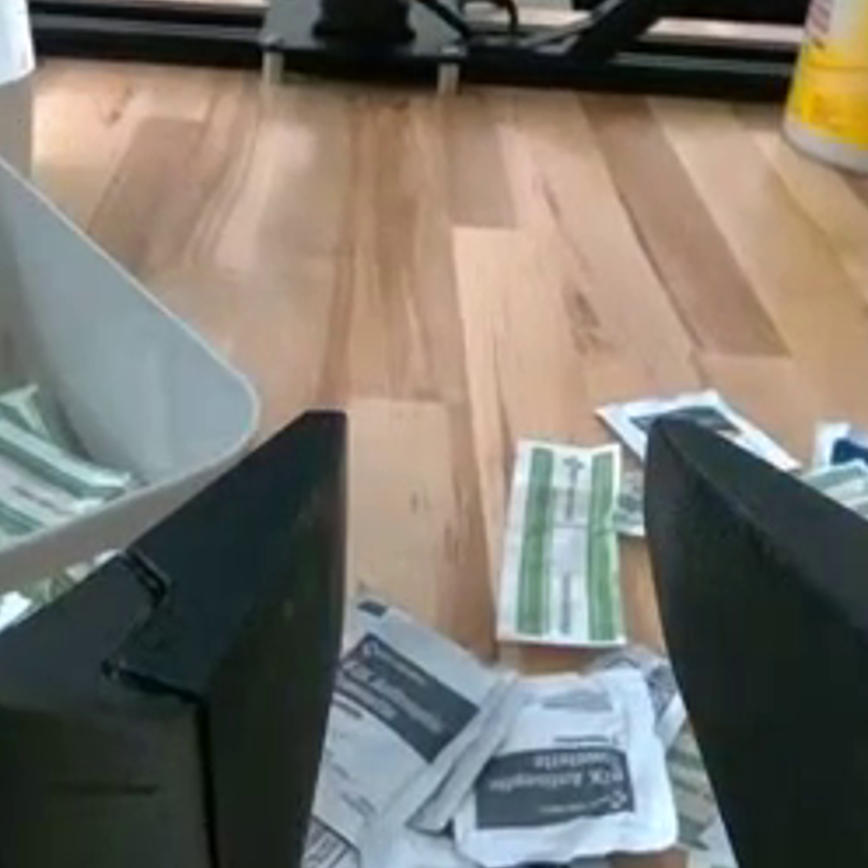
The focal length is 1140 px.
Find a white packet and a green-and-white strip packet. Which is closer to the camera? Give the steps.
White packet: at (568, 799), depth ≈ 26.4 cm
Green-and-white strip packet: at (561, 607), depth ≈ 32.3 cm
Comparison: 26.4 < 32.3
Closer: white packet
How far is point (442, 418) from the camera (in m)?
0.402
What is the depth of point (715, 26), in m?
0.726
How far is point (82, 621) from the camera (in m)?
0.066
